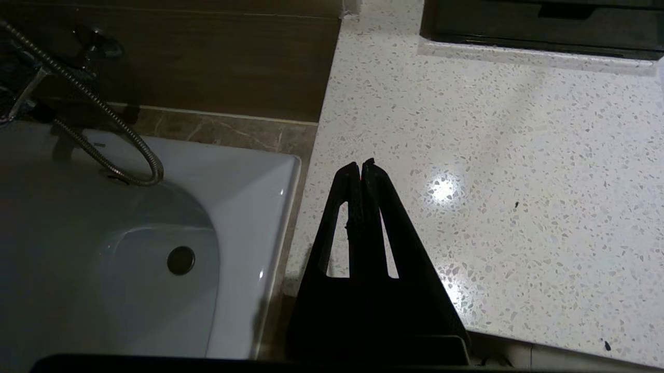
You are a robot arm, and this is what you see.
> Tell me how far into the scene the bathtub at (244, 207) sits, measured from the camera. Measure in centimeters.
Approximately 56.1 cm
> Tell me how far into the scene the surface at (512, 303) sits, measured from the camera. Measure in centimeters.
Approximately 26.5 cm
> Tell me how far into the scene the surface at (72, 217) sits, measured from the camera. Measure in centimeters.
Approximately 79.5 cm
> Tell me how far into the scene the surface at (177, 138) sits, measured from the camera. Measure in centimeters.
Approximately 64.1 cm
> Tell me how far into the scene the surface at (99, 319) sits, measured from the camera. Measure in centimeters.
Approximately 91.5 cm
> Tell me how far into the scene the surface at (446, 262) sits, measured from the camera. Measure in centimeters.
Approximately 28.1 cm
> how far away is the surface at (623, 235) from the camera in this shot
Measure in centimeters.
Approximately 27.2 cm
